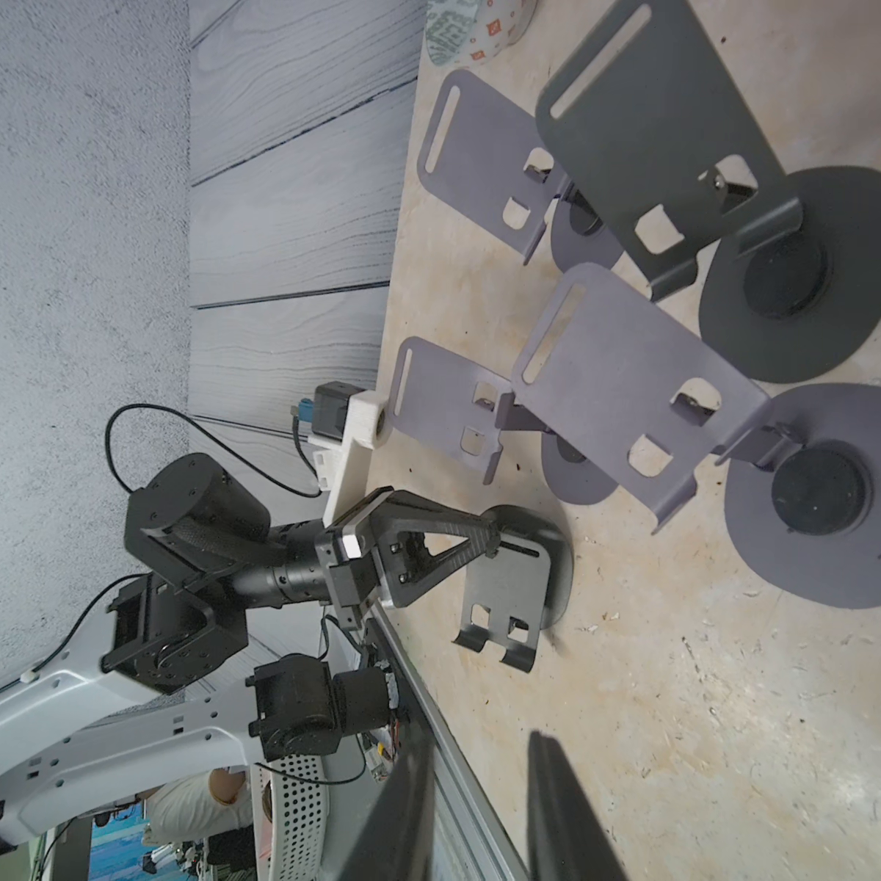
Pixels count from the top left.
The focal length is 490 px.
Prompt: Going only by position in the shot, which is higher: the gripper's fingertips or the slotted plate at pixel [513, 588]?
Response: In the shot, the slotted plate at pixel [513, 588] appears higher than the gripper's fingertips.

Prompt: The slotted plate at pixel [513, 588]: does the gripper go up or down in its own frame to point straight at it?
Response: Move down.

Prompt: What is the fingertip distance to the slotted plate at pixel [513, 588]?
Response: 245 millimetres away.

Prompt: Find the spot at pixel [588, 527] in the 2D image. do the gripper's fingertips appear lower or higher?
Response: In the 2D image, the gripper's fingertips appear lower than the spot at pixel [588, 527].

